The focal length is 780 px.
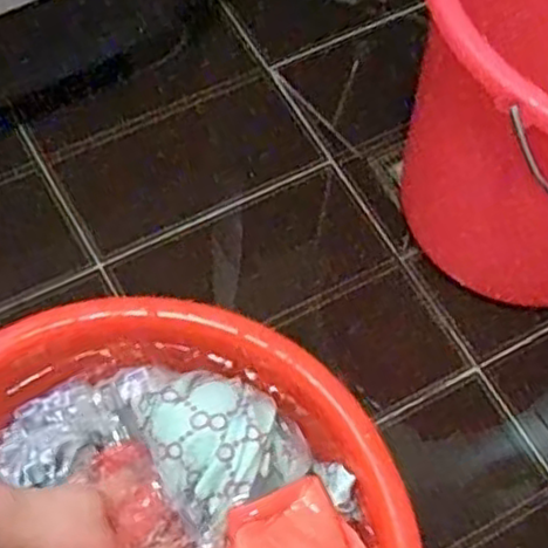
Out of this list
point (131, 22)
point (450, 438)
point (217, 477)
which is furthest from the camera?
point (131, 22)

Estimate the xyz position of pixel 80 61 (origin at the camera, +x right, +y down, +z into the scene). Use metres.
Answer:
(-0.217, -0.230, 0.926)

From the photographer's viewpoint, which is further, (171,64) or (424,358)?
(171,64)

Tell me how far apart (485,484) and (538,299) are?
0.220m

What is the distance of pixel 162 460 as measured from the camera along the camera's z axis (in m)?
0.505

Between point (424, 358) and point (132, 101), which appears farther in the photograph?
point (132, 101)

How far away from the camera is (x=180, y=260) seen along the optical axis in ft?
2.951

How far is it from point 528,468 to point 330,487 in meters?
0.369

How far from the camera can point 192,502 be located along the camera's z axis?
1.641 ft

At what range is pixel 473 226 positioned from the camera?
865 millimetres

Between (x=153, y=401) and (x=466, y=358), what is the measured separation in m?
0.444

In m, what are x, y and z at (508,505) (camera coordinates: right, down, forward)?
(0.238, 0.235, 0.770)

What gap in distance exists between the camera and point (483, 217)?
33.80 inches

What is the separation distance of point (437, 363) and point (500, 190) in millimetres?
191

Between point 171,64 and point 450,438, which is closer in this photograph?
point 450,438

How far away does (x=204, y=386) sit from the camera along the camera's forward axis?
524mm

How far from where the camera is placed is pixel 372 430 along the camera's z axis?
1.634ft

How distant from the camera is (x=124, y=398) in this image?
536 mm

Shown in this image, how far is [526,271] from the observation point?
86.4 cm

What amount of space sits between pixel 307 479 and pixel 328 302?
0.391 meters

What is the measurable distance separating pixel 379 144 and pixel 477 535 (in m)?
0.475

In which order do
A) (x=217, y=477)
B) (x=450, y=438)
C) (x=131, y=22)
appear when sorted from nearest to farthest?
(x=217, y=477), (x=450, y=438), (x=131, y=22)

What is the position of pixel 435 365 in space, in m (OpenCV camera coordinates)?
(0.175, 0.103, 0.849)
